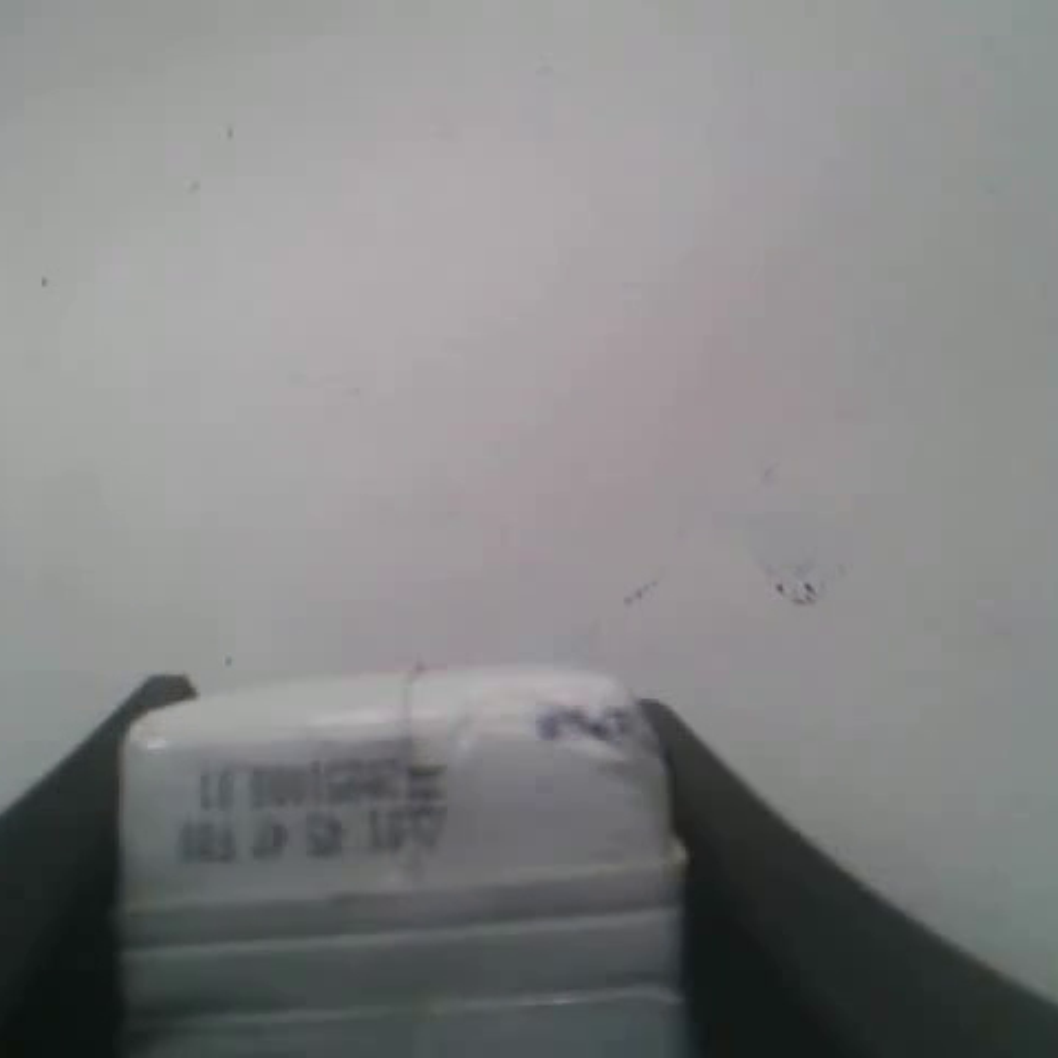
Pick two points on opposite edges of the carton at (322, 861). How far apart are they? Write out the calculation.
Real span ≈ 4.3 cm
Edge pixels: (120, 861), (684, 861)
Span in the image = 684 - 120 = 564 px
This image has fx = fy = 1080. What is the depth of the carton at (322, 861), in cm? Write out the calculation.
Distance = focal length · real span / span in the image = 1080 · 4.3 / 564 = 8.2 cm
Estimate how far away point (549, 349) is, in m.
0.20
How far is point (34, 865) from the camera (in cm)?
7.9
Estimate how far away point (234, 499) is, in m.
0.20
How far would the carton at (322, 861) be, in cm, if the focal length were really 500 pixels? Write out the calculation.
Distance = focal length · real span / span in the image = 500 · 4.3 / 564 = 3.8 cm
